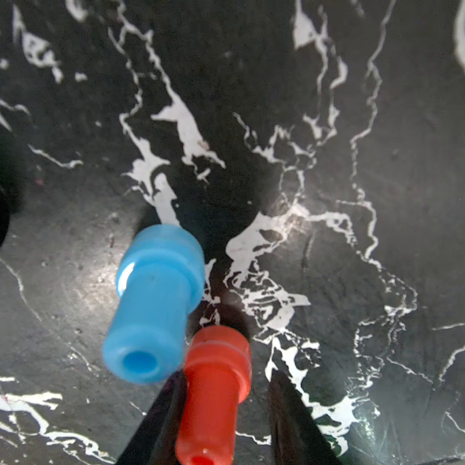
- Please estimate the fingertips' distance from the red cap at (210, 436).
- 0.9 in, roughly.
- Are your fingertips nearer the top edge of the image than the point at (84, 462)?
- Yes.
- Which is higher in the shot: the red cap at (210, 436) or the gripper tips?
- The gripper tips are higher in the shot.
